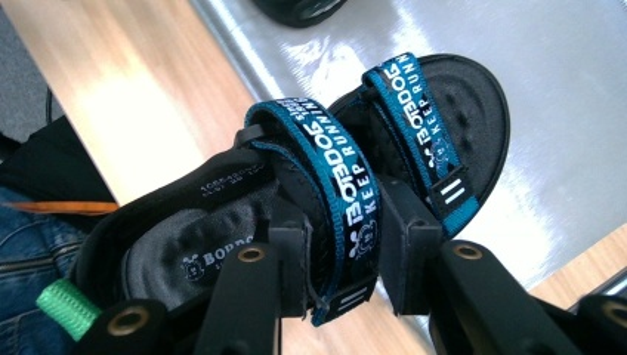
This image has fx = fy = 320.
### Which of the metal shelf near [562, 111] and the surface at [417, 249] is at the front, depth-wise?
Going with the surface at [417, 249].

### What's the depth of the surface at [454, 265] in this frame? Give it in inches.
The camera is 2.6 in from the surface at [454, 265].

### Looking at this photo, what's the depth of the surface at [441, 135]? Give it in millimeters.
Approximately 103 mm.

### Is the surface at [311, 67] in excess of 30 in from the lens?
no

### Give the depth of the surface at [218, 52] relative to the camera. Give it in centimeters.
It's 40.2 cm away.

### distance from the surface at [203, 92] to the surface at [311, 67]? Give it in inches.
I get 5.4 in.

